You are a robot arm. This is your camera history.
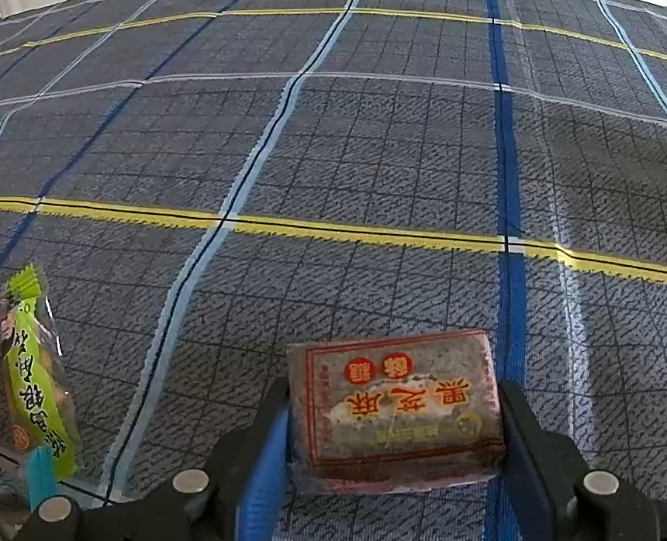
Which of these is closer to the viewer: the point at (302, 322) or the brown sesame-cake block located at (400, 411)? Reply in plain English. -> Closer: the brown sesame-cake block located at (400, 411)
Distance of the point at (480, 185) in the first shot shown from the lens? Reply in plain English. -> Roughly 0.178 meters from the viewpoint.
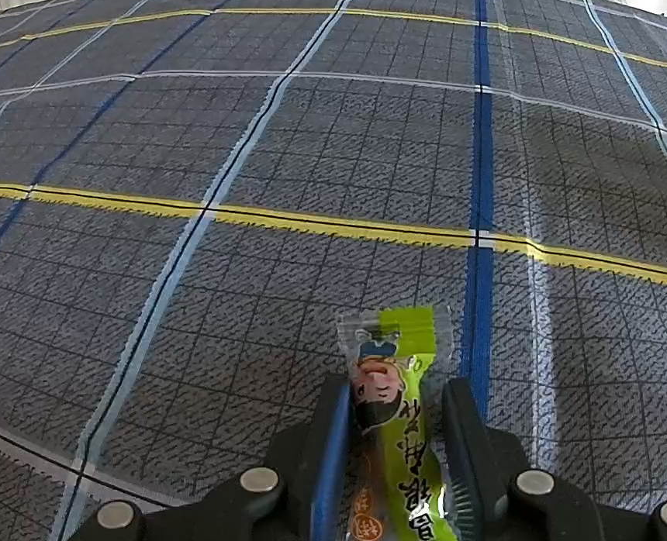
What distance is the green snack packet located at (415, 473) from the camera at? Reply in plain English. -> Around 0.100 meters.
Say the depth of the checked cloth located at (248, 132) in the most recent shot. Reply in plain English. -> The depth is 0.214 meters.
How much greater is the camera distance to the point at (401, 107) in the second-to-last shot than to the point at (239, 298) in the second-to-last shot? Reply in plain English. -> Looks like 0.063 meters.
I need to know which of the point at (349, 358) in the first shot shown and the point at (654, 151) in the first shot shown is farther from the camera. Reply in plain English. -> The point at (654, 151) in the first shot shown lies farther out.
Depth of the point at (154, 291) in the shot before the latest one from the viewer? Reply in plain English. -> Looks like 0.159 meters.
